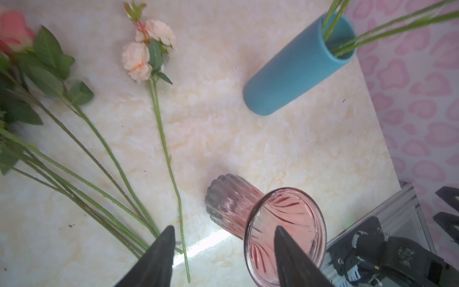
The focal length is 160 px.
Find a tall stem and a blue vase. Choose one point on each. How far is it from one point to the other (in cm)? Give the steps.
Tall stem: pixel (153, 95), depth ≈ 35.1 cm
Blue vase: pixel (303, 64), depth ≈ 24.0 cm
Offset in the image plane ≈ 27.2 cm
Depth offset = 35.1 - 24.0 = 11.1 cm
Straight-line distance = sqrt(offset in the image plane^2 + depth offset^2) = sqrt(27.2^2 + 11.1^2) = 29.4 cm
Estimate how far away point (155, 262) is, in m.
0.068
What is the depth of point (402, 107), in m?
0.533
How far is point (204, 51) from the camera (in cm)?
39.5
